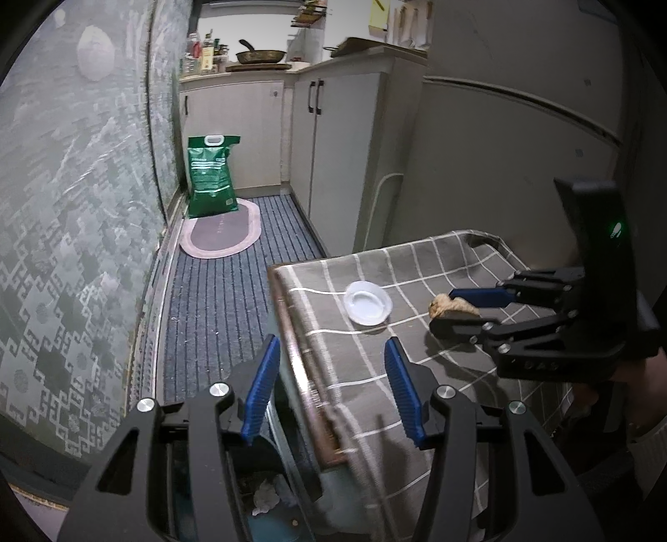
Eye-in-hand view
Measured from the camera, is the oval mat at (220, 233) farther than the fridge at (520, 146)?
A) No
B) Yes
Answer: B
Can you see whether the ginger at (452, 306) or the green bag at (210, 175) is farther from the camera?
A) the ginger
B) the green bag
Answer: B
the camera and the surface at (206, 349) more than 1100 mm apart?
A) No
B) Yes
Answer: A
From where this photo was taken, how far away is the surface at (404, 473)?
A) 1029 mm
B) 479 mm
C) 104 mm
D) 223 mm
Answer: C
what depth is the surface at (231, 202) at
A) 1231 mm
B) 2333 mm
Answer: A
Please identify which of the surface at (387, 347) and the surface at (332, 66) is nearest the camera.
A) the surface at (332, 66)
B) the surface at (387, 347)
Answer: B
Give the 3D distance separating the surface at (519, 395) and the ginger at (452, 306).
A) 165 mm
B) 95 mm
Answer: B
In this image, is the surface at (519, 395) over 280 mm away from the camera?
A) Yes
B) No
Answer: B
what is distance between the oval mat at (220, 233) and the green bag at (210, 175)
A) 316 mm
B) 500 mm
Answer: A
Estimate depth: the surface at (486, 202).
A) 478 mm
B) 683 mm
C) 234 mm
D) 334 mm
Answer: D
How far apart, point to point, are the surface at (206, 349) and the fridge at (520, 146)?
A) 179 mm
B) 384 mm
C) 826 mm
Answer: C
